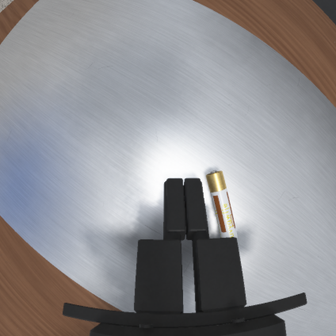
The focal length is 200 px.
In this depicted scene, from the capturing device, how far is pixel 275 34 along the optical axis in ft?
0.427

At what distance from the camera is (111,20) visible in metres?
0.123

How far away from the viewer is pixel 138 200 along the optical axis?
122 mm

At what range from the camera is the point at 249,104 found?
0.125 m

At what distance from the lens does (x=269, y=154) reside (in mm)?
125

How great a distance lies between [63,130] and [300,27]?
0.227 metres

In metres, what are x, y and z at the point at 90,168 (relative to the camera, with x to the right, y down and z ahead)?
(-0.049, 0.000, 0.121)

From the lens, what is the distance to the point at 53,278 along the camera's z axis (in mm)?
122

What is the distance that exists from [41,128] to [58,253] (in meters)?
0.089

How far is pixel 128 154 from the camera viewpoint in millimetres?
122

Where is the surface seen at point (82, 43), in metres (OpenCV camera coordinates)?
(-0.063, -0.093, 0.122)

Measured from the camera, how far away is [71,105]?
12.1 centimetres

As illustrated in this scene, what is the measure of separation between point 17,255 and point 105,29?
0.631 feet

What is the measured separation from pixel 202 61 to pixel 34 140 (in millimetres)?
130
